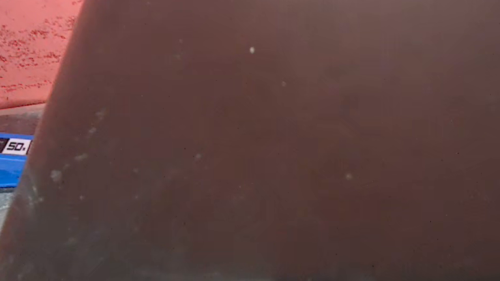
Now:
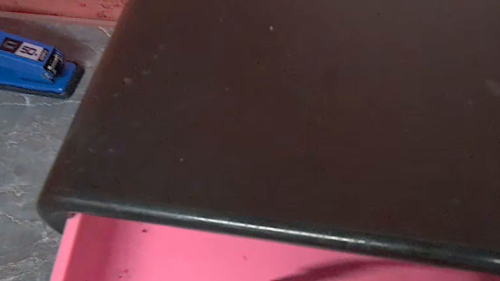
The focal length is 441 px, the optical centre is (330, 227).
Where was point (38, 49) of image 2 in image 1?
[26, 143]
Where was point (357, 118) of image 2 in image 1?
[414, 163]
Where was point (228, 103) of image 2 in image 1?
[201, 181]
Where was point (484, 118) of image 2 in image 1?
out of view
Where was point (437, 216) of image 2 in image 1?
out of view
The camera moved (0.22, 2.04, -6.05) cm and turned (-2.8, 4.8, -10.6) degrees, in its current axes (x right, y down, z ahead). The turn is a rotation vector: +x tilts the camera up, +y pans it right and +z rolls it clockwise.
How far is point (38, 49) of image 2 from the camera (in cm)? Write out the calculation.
Same point in image 1: (26, 143)
Lens distortion: small, but non-square pixels can throw off triangulation
Depth ≈ 38.9 cm
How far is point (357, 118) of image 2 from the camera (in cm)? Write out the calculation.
Same point in image 1: (414, 163)
Lens distortion: small, but non-square pixels can throw off triangulation
Depth ≈ 14.5 cm
